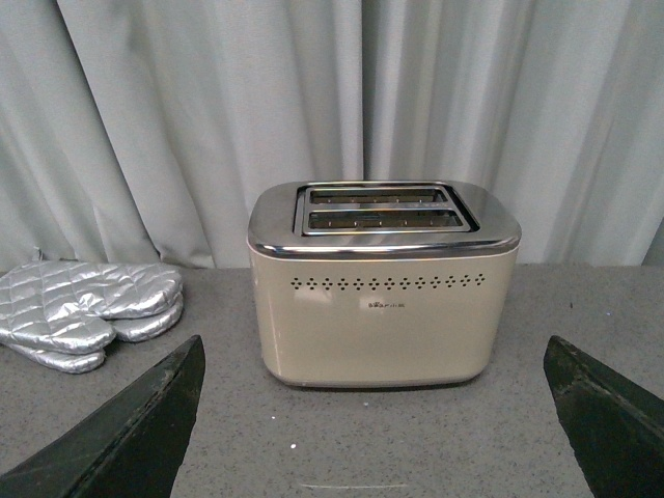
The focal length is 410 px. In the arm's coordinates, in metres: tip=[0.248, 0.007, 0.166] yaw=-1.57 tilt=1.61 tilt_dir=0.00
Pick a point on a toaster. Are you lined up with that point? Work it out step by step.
Toaster: at (384, 281)
Where the gripper would land if lowered vertically: below the picture
Error right in the picture ≈ 0.033 m
Error up in the picture ≈ 0.223 m
Picture right, in the arm's axes = (cos(yaw), sin(yaw)) = (cos(-1.57), sin(-1.57)) = (0.001, -1.000)
Picture up, in the arm's axes = (-sin(yaw), cos(yaw)) = (1.000, 0.001)
Move = error right × picture right + error up × picture up = 0.033 × (0.001, -1.000) + 0.223 × (1.000, 0.001) = (0.223, -0.033) m
New position = tip + move = (0.248, 0.007) + (0.223, -0.033) = (0.471, -0.026) m
Length of the move = √(0.223² + (-0.033)²) = 0.225 m
Lined up (within 0.02 m)? 0.225 ≥ 0.02, so no
